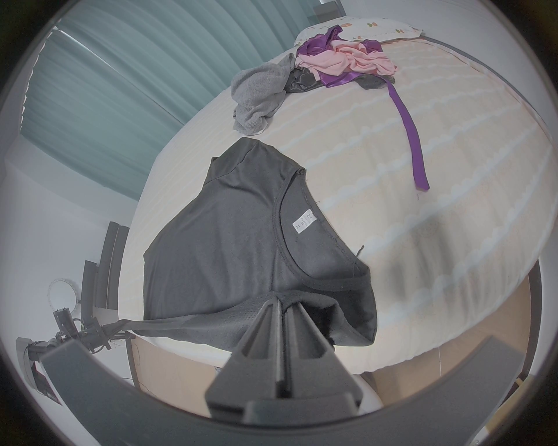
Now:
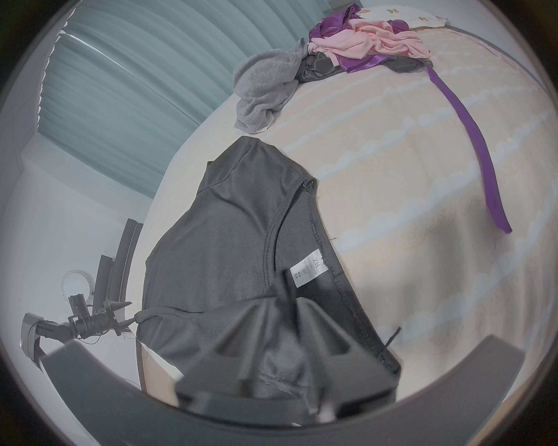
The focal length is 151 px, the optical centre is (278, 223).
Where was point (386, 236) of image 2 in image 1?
[349, 197]
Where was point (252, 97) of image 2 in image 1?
[251, 106]
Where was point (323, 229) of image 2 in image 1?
[311, 197]
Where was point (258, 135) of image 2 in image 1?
[256, 136]
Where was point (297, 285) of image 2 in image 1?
[299, 233]
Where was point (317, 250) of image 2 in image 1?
[309, 209]
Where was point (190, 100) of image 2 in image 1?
[175, 100]
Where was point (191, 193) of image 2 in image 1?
[192, 186]
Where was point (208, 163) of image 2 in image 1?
[213, 159]
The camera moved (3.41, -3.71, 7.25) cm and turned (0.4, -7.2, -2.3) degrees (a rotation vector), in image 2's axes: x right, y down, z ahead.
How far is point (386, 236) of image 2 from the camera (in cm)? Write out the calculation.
Match in image 1: (349, 197)
Lens distortion: too large to triangulate
Depth by eye ≈ 9.8 cm
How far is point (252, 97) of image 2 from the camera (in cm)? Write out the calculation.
Match in image 1: (251, 106)
Lens distortion: too large to triangulate
Depth by eye ≈ 23.1 cm
